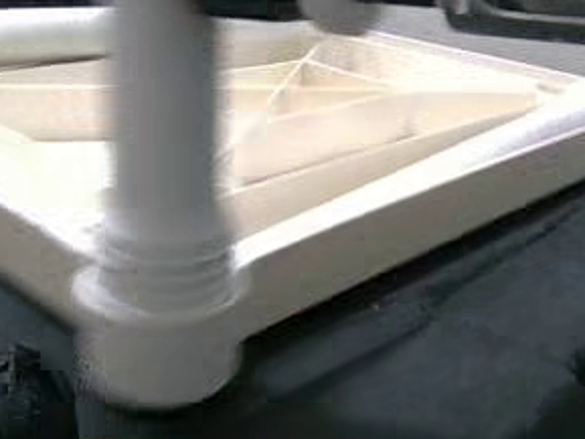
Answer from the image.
**Question:** Tell me how far into the scene the spot at pixel <470, 365> sits, measured from the camera. (Unit: centimetres) Answer in JSON.
**Answer:** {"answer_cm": 28.3}

**Question:** Tell me how far into the scene the spot at pixel <359, 385> sits, measured from the camera. (Unit: centimetres) Answer in JSON.
**Answer:** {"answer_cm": 26.8}

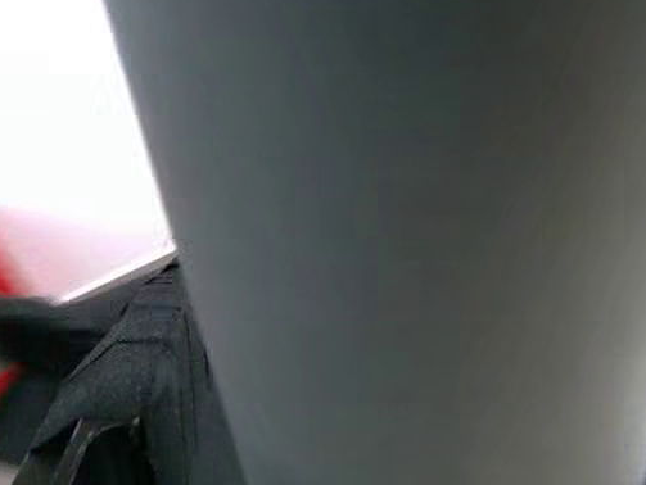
**Question:** Tell me how far into the scene the spot at pixel <570, 30> sits, measured from the camera. (Unit: centimetres) Answer in JSON.
**Answer:** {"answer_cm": 4.0}

**Question:** Tell me how far into the scene the spot at pixel <501, 23> sits, measured from the camera. (Unit: centimetres) Answer in JSON.
**Answer:** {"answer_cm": 3.9}

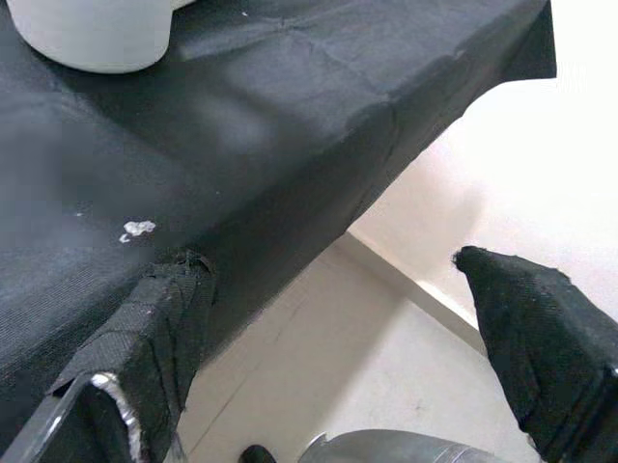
**Question:** Tell me how far into the scene the spot at pixel <582, 317> sits, measured from the camera. (Unit: centimetres) Answer in JSON.
**Answer:** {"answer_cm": 6.8}

**Question:** Tell me how far into the scene the spot at pixel <383, 332> sits, measured from the camera. (Unit: centimetres) Answer in JSON.
**Answer:** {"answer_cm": 99.3}

